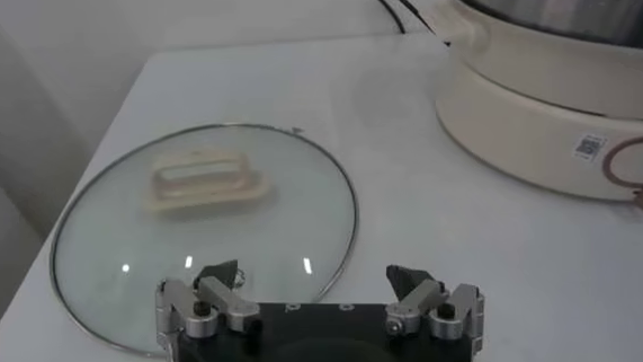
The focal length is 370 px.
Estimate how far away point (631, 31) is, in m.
0.251
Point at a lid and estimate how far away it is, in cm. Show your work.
Position in the image: (228, 193)
Edges: (53, 281), (350, 181)
Size in pixels = √((350 − 53)² + (281 − 181)²) = 313 px
Physical size ≈ 27.7 cm
Distance from the camera = focal length × physical size / size in pixels = 370 × 27.7 / 313 = 32.7 cm
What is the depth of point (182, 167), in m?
0.317
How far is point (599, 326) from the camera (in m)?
0.261
